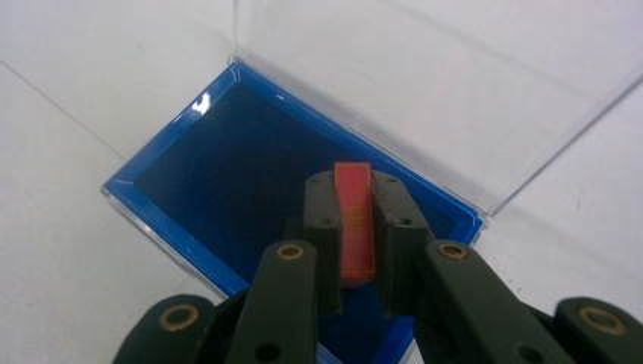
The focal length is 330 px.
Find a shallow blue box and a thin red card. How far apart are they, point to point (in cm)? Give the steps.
Shallow blue box: pixel (228, 152), depth: about 14.3 cm
Thin red card: pixel (354, 228), depth: about 9.4 cm
Offset in the image plane: about 5.6 cm
Depth offset = 14.3 - 9.4 = 4.9 cm
Total distance = sqrt(offset in the image plane^2 + depth offset^2) = sqrt(5.6^2 + 4.9^2) = 7.4 cm
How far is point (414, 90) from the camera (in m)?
0.173
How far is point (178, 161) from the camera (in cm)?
14.1
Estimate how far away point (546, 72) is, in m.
0.177
